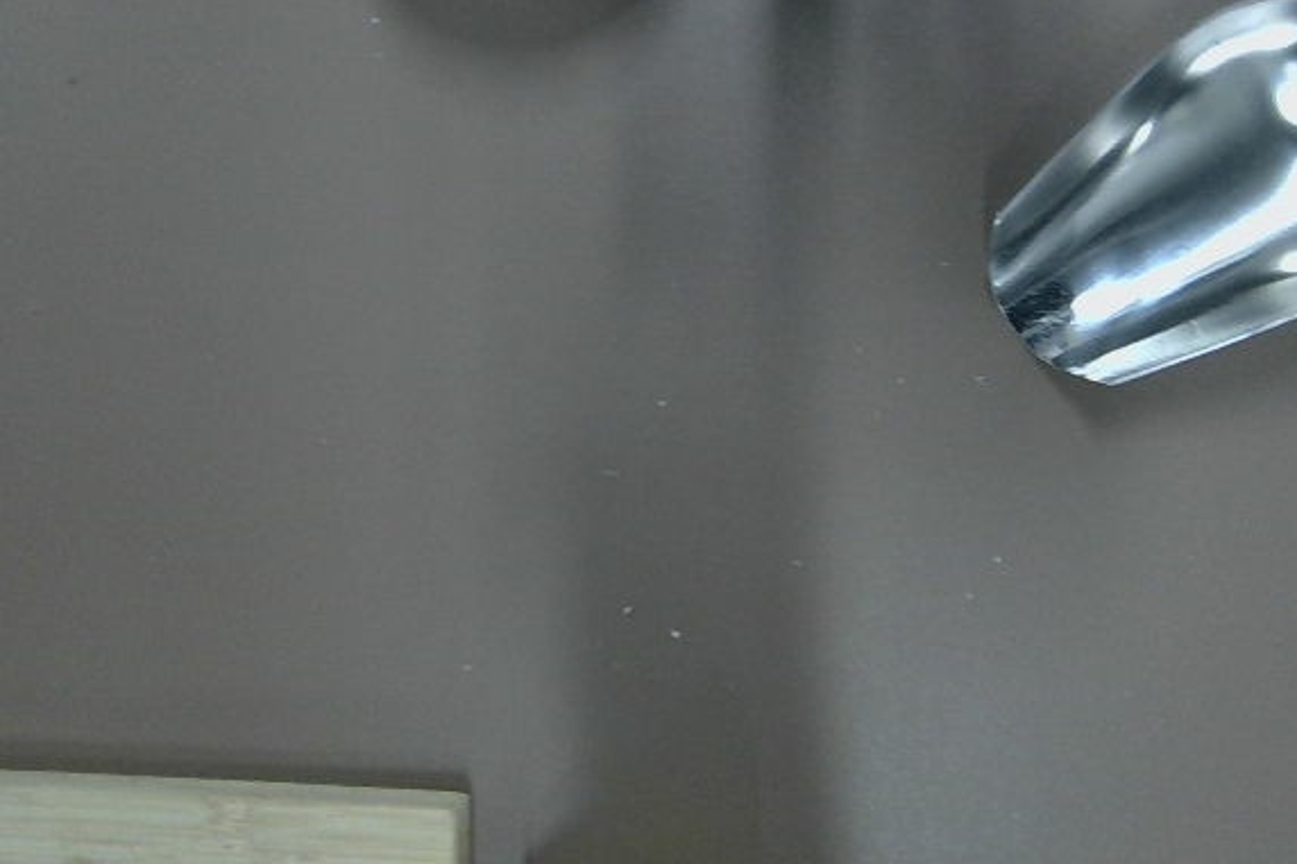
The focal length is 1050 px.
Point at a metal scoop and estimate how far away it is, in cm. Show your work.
Pixel: (1266, 173)
Edges: (1176, 42), (1286, 321)
Apparent size = √((1286 - 1176)² + (321 - 42)²) = 300 px
Real size ≈ 9.8 cm
Depth = focal length × real size / apparent size = 1050 × 9.8 / 300 = 34.3 cm
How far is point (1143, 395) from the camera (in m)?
0.37
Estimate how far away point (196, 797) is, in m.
0.38
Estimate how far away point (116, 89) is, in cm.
42.8
